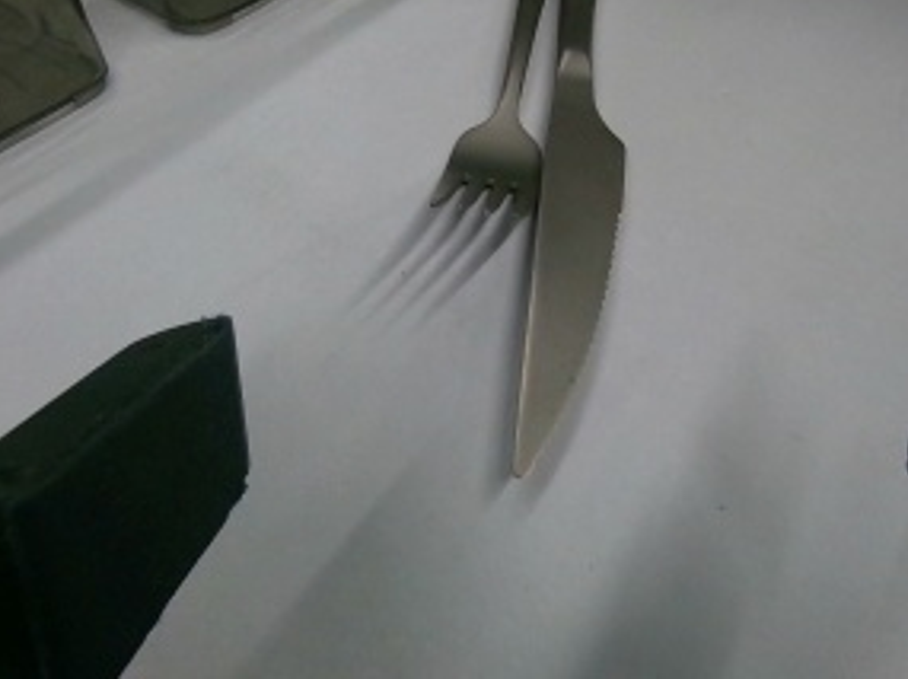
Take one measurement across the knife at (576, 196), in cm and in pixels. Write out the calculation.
Real size ≈ 1.9 cm
Endpoints: (544, 193), (623, 202)
Apparent size = √((623 - 544)² + (202 - 193)²) = 80 px
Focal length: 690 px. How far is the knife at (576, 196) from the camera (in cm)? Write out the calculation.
Distance = focal length · real size / apparent size = 690 · 1.9 / 80 = 16.4 cm
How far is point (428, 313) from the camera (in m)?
0.15
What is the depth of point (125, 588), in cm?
6.1
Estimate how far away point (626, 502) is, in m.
0.13
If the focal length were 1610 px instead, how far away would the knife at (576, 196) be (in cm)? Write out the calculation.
Distance = focal length · real size / apparent size = 1610 · 1.9 / 80 = 38.2 cm
